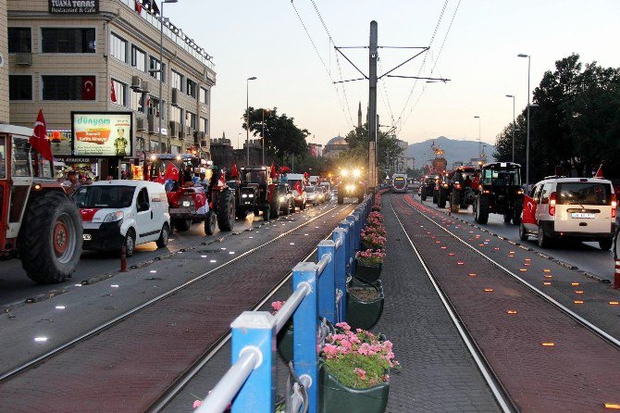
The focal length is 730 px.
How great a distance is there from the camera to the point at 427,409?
5723 mm

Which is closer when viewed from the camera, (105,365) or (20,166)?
(105,365)

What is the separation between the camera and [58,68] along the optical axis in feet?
144

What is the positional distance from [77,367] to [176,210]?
54.0ft

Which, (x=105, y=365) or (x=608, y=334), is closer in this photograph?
(x=105, y=365)

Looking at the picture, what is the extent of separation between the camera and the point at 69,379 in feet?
21.5

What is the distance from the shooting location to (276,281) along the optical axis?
12.8m

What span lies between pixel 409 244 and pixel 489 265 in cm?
518

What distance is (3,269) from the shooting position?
47.9 feet

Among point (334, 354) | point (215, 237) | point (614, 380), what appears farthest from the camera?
point (215, 237)

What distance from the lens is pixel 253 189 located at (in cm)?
3328

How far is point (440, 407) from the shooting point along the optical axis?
5.75 meters

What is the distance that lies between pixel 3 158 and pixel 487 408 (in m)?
8.61

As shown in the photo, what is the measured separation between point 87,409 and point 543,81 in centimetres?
7821

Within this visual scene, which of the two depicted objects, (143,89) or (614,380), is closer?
(614,380)

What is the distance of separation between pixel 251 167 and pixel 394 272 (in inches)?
813

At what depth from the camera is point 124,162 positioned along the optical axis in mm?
31578

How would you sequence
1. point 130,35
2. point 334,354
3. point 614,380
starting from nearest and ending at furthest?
1. point 334,354
2. point 614,380
3. point 130,35

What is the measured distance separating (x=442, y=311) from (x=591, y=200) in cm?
1031

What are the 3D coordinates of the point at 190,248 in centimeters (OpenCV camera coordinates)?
(-310, 109, 1884)

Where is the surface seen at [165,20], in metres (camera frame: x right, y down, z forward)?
(-11.42, -14.63, 57.44)

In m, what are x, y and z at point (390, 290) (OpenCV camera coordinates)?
(1.32, 1.36, 11.88)

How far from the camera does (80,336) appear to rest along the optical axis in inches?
325
